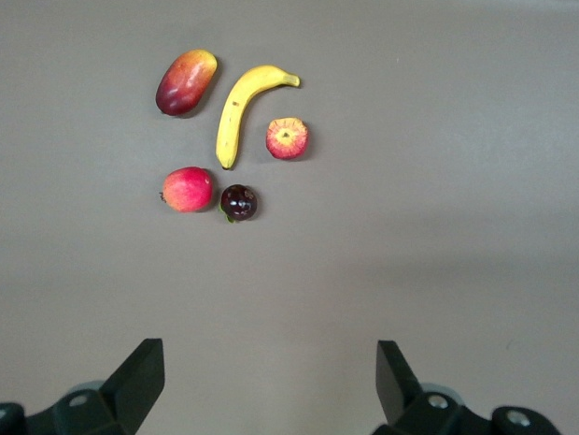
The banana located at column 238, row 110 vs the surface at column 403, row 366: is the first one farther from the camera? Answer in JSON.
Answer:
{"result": true}
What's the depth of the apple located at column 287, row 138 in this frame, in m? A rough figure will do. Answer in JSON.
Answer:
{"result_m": 0.56}
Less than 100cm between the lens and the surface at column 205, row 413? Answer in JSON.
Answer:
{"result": true}
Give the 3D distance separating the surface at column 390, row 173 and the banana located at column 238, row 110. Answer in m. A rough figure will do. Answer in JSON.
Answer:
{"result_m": 0.27}
